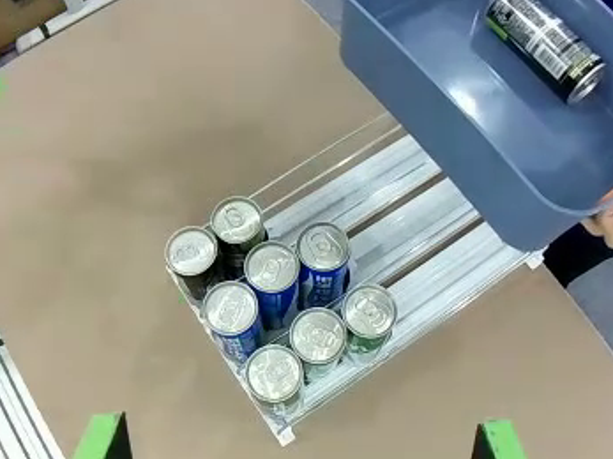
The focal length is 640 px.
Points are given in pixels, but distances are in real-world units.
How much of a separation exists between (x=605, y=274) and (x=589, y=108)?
52.96 inches

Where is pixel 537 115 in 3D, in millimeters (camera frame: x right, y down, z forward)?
(208, -104, 544)

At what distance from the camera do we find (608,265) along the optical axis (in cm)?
172.7

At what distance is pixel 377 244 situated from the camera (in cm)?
75.0

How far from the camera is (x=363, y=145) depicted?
81.0cm

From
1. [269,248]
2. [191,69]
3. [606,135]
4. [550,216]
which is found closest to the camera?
[550,216]

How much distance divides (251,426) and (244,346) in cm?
12.2

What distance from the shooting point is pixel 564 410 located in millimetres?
672

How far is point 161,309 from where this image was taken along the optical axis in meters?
0.72

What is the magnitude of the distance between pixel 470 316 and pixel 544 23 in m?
0.35

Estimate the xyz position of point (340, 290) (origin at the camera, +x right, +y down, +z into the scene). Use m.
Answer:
(0.034, 0.061, 0.639)

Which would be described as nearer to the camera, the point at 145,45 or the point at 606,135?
the point at 606,135

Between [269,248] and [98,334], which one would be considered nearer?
[269,248]

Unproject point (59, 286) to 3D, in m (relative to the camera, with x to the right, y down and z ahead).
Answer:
(-0.301, 0.068, 0.735)

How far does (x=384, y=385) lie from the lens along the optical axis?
0.69 metres

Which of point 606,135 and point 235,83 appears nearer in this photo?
point 606,135

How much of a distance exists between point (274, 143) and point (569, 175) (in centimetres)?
40.2

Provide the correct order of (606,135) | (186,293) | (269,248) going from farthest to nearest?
(186,293)
(269,248)
(606,135)

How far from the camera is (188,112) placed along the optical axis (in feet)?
2.73

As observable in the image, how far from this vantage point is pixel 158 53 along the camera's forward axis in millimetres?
875

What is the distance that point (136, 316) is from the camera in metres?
0.72

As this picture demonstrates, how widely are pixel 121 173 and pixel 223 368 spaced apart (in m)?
0.29

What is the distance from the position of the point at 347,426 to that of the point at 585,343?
11.89 inches
